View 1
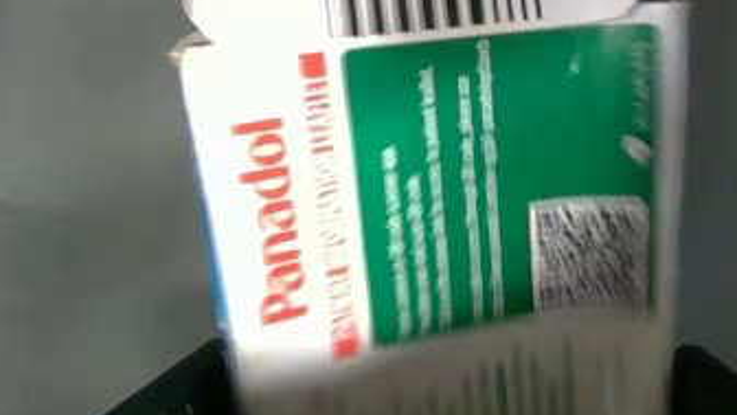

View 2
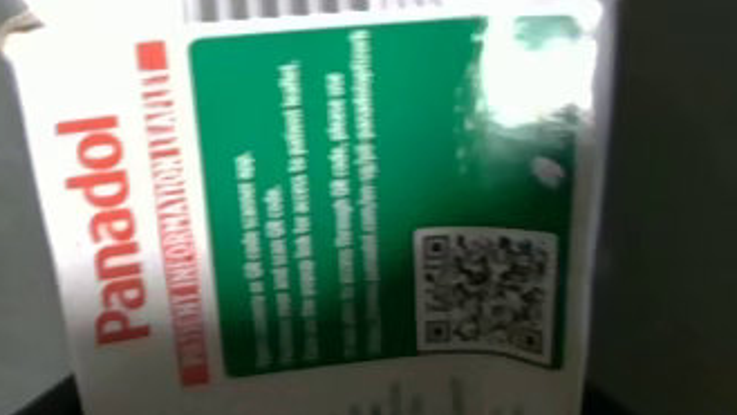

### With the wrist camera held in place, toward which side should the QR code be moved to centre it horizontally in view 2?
left

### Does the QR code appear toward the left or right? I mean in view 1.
right

